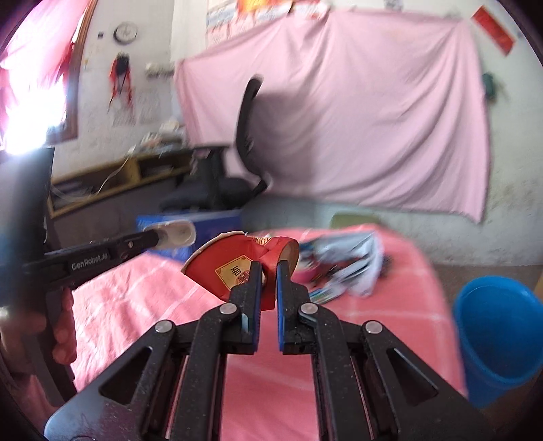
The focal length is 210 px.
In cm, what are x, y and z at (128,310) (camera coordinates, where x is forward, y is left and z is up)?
(21.0, 18.5, -12.5)

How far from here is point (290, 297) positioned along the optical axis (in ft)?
0.291

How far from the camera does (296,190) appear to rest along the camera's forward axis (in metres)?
1.105

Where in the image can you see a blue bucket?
(499, 336)

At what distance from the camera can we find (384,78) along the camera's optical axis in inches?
27.91

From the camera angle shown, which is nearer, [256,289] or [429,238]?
[256,289]

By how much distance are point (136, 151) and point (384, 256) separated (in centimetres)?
143.8

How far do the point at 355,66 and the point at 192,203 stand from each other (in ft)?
3.251

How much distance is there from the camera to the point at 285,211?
122.6 cm

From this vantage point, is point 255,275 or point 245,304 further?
point 255,275

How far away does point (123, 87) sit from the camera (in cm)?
93.2

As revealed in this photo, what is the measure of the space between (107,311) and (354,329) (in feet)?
0.967

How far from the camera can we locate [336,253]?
0.847ft

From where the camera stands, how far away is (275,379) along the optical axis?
0.128 meters

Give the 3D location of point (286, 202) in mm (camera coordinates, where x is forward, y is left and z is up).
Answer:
(1199, -108, 81)

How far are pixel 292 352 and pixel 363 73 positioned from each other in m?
1.100

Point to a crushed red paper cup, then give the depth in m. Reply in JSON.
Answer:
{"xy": [234, 268], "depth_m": 0.139}

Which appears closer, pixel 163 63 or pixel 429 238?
pixel 429 238

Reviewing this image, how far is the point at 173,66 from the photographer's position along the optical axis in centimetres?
116.8
